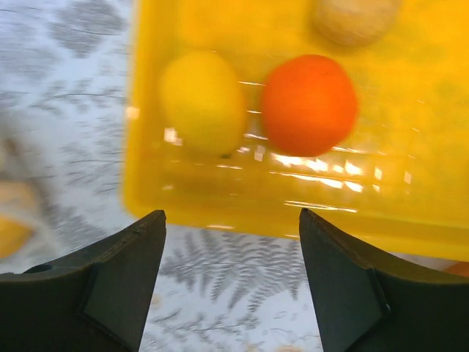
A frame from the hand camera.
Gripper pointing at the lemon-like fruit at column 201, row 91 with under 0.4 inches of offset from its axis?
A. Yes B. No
B
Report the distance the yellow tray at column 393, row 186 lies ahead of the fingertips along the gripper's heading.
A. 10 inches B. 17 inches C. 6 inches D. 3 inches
D
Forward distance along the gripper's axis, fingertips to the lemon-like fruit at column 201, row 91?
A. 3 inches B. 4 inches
B
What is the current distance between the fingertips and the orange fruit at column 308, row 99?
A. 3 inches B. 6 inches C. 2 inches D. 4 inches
D
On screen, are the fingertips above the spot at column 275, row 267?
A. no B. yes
B
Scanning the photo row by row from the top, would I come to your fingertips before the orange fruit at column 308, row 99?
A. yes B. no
B
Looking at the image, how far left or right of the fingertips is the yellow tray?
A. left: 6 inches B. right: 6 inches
B
